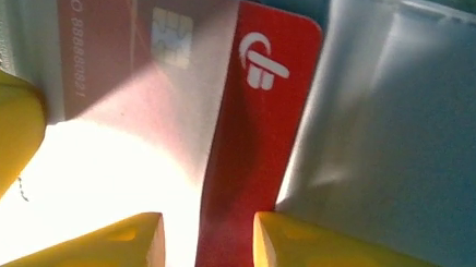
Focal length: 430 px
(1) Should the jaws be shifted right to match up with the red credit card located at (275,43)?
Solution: Yep.
